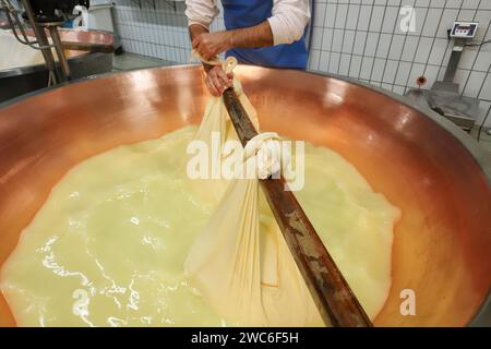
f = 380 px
need width of the wooden paddle handle at (304,241)
(in cm)
Answer:
8.2cm
Measure the wooden paddle handle at (304,241) to the cloth knot at (265,155), straight line. (in cm)
Answer:
33.2cm
When you look at this photo, can you tell me which of the two, the wooden paddle handle at (304,241) or the cloth knot at (265,155), is positioned farther away from the camera that took it?
Answer:
The cloth knot
Is the width of the cloth knot at (265,155) above 21cm? (yes/no)
Answer:
No
